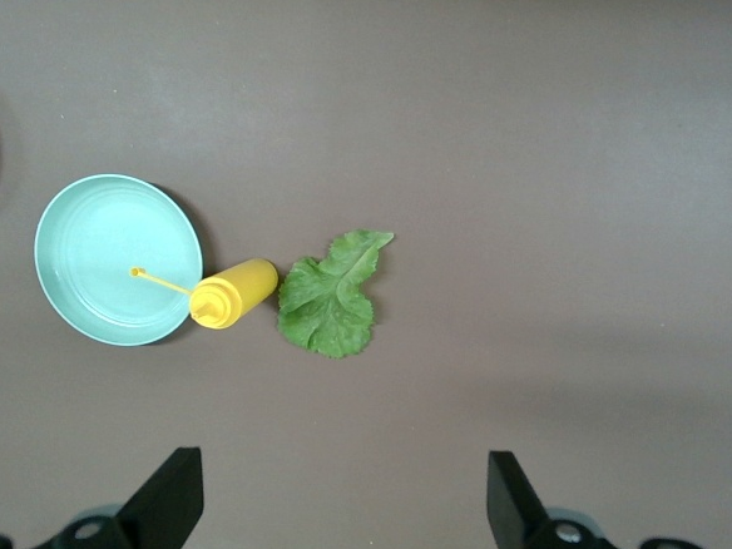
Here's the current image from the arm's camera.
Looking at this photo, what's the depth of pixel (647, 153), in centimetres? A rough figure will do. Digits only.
51
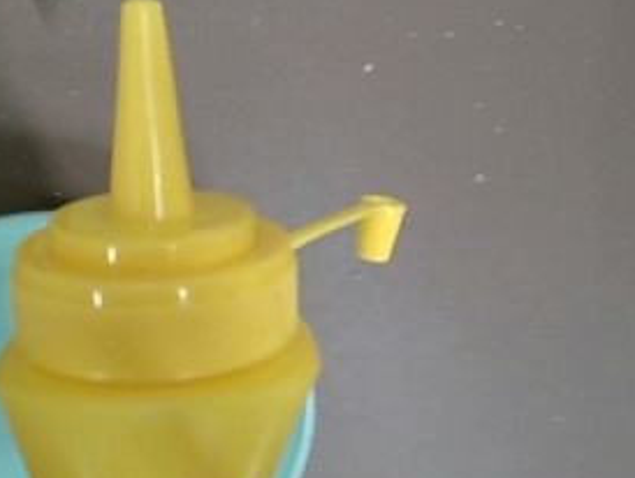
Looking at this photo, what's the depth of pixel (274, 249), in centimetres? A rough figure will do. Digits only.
12
